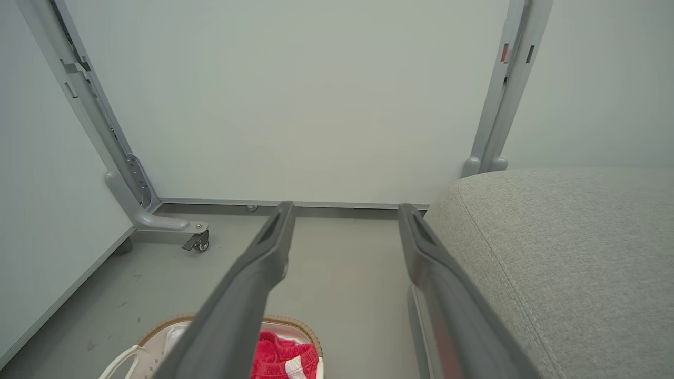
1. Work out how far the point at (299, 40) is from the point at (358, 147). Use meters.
Looks like 0.287m.
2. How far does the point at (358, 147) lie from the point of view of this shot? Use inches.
About 27.0in.
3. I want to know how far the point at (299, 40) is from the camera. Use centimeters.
Depth: 55.5cm.
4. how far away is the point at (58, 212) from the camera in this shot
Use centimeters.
Close to 52.3cm.
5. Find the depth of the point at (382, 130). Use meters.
Somewhere near 0.653m.
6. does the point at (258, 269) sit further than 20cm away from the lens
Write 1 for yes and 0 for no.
0
